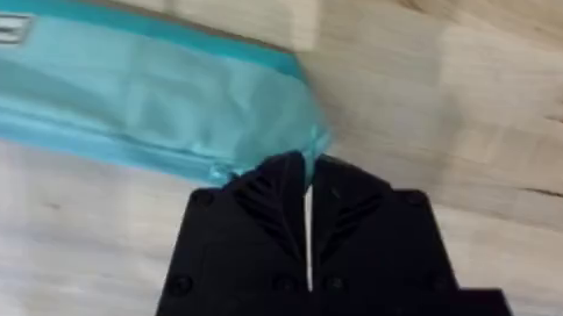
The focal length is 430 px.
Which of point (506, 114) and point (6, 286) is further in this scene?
point (6, 286)

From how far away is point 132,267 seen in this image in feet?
1.209

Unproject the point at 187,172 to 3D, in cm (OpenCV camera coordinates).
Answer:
(-4.7, 0.7, 22.0)

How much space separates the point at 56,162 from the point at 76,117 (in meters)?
0.131

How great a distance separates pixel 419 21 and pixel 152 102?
16.8 cm

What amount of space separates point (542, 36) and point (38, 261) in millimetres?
415

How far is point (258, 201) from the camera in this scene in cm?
16.8

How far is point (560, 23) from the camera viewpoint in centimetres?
25.9

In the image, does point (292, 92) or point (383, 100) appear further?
point (383, 100)

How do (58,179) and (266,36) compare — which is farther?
(58,179)

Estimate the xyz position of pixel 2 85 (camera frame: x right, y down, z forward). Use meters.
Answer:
(-0.131, -0.035, 0.207)

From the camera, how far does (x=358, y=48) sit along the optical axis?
270mm

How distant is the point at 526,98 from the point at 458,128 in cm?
5.0

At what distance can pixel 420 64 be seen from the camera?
0.901 feet

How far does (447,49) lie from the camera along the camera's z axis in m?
0.269

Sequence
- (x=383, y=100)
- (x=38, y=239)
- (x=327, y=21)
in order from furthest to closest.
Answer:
(x=38, y=239)
(x=383, y=100)
(x=327, y=21)

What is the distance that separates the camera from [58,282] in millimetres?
377

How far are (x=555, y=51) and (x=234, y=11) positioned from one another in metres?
0.211

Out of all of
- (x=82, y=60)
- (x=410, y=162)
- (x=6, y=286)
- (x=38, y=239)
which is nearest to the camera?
(x=82, y=60)

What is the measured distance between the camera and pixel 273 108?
0.218 metres

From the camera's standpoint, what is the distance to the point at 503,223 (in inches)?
13.46

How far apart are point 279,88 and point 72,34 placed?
0.368 ft

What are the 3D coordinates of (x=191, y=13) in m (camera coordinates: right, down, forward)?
(-0.055, -0.089, 0.261)
